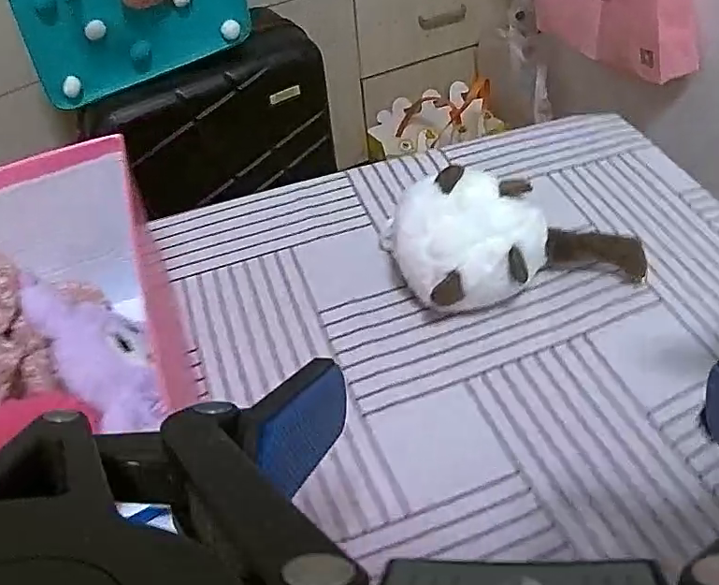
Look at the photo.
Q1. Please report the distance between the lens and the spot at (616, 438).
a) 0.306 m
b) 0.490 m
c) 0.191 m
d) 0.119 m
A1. a

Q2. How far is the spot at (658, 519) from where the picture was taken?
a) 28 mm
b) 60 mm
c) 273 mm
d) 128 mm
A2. c

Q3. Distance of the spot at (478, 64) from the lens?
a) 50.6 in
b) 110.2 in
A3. a

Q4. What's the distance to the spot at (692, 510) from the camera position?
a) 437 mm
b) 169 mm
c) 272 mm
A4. c

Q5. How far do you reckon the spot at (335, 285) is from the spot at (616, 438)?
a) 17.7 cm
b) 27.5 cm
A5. a

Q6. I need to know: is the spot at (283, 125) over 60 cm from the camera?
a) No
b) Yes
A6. b

